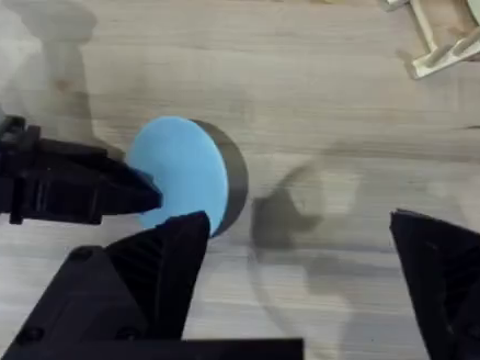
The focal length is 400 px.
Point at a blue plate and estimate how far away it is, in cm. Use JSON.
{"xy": [178, 169], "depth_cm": 36.3}
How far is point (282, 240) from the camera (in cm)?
37.7
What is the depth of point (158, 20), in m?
0.371
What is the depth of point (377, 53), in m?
0.365
